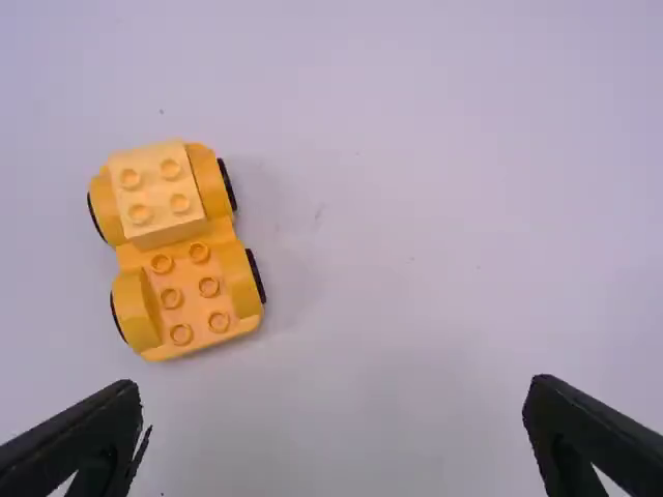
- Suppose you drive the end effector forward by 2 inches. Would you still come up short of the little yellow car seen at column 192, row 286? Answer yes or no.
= Yes
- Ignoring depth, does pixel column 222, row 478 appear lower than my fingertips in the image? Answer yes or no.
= Yes
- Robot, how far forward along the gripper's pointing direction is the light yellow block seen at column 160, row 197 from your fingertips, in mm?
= 89
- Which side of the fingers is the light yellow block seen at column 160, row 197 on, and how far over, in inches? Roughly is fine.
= left by 3
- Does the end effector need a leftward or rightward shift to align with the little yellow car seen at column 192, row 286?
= left
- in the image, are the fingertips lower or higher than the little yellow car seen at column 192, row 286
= Lower
